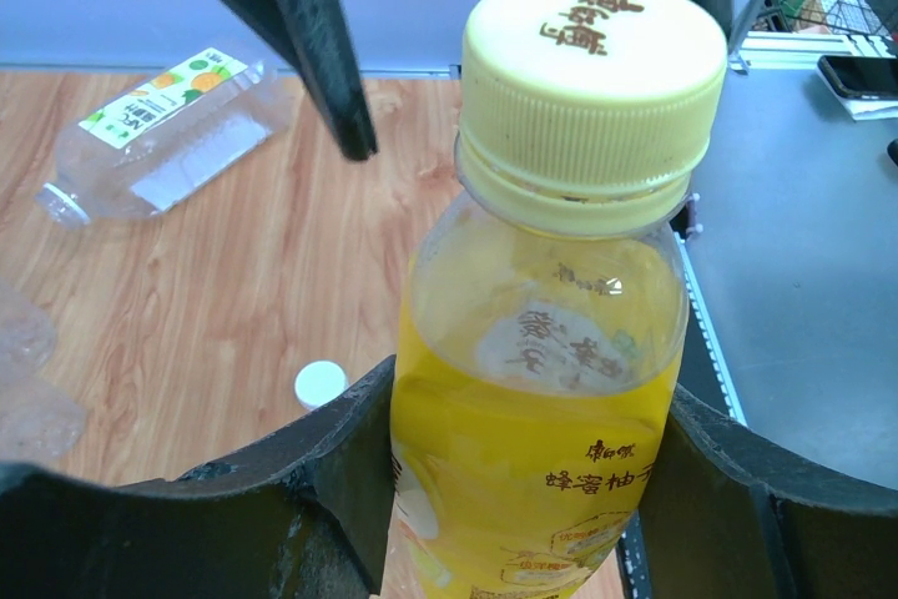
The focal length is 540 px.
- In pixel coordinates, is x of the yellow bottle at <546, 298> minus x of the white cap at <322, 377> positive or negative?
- Positive
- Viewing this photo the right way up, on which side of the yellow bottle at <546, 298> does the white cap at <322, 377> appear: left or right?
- Left
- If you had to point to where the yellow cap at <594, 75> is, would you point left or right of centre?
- Right
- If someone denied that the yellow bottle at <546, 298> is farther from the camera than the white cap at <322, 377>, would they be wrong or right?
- Right
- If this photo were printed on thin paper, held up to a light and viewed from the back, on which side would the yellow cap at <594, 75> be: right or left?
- Left
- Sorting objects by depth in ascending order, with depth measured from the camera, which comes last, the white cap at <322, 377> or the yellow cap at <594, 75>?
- The white cap
